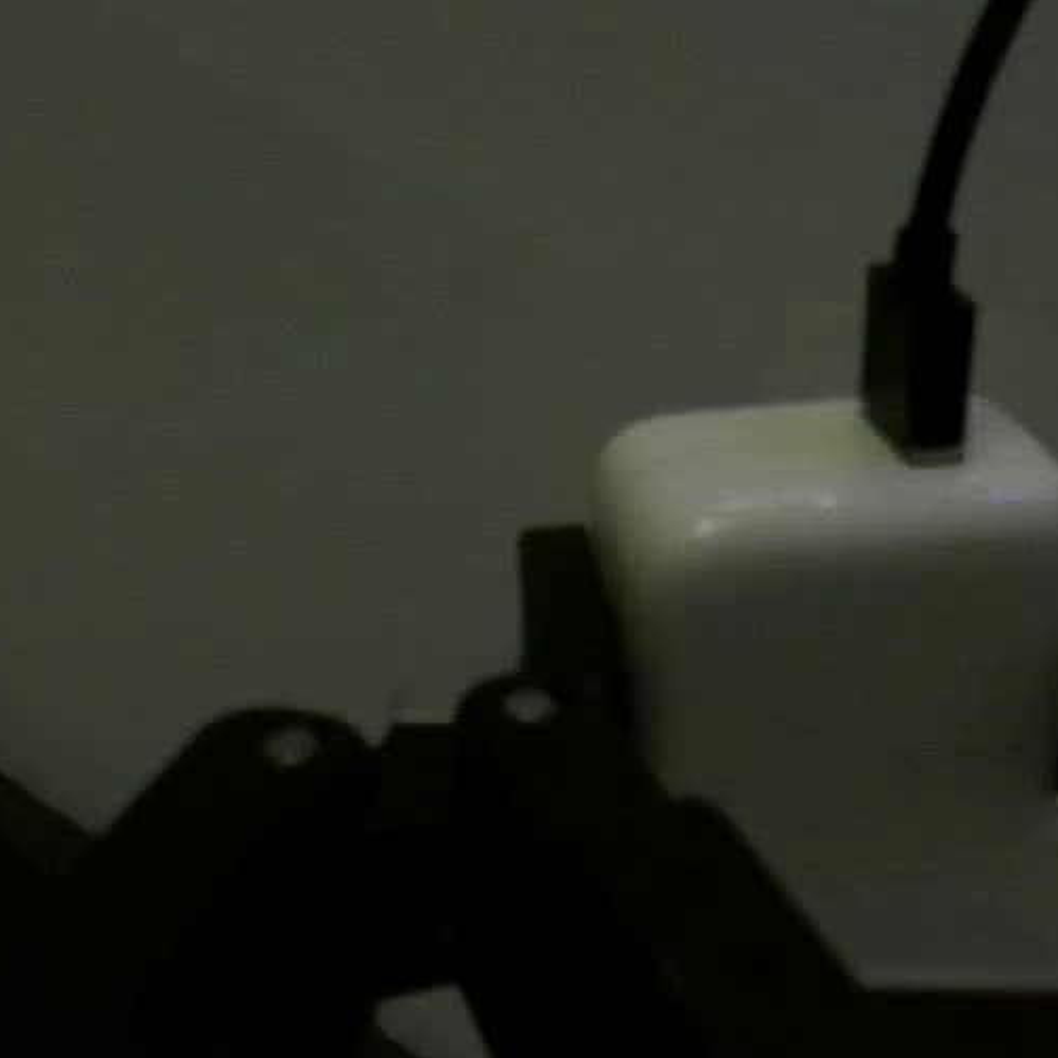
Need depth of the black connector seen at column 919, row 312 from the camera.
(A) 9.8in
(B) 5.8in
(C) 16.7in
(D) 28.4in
B
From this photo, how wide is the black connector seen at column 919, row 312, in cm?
1.0cm.
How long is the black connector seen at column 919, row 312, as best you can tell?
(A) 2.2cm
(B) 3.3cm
A
